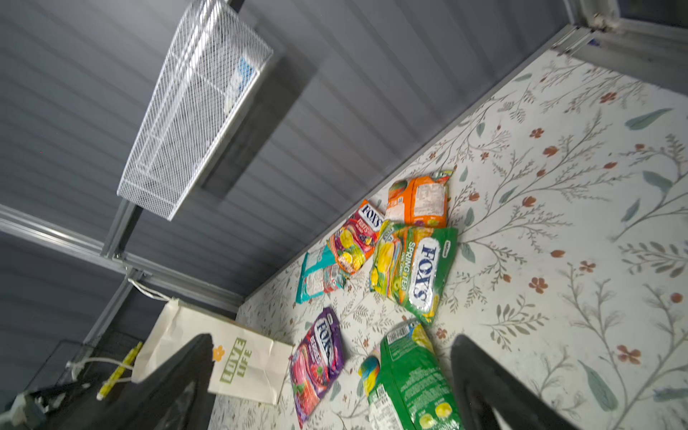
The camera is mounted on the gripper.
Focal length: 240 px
The photo places the spot at 69,98 at a depth of 48.9cm.
The photo places the spot at 187,189 at a depth of 47.2cm.
The photo places the spot at 48,134 at a depth of 53.6cm.
The photo places the spot at 517,342 at a depth of 26.4cm.
The photo places the spot at 277,186 at a depth of 63.9cm.
The photo places the spot at 341,234 at a depth of 56.1cm.
In camera coordinates, the spot at 202,405 has a depth of 8.5cm.
Taking depth into account, the spot at 69,98 and the spot at 277,186 are 44.7cm apart.
